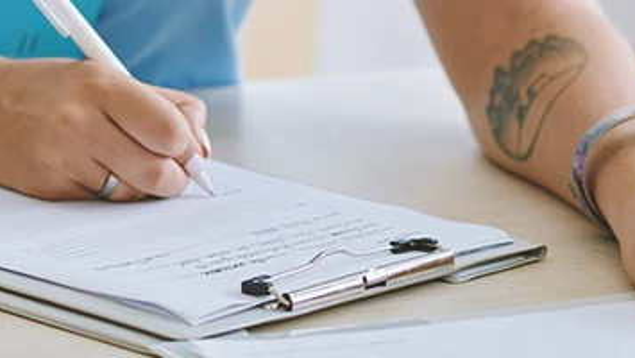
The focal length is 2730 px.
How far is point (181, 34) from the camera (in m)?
1.670
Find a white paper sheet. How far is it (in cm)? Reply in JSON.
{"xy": [115, 235], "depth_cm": 123.2}
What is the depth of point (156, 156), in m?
1.293
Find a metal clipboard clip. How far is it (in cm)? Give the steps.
Location: (355, 280)
Endpoints: (245, 294), (455, 253)
Span in pixels = sqrt((455 - 245)^2 + (294 - 253)^2) = 214 px
Physical span: about 9.1 cm
Depth = focal length * physical span / span in pixels = 2730 * 9.1 / 214 = 116.1 cm
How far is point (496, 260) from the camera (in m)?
1.233
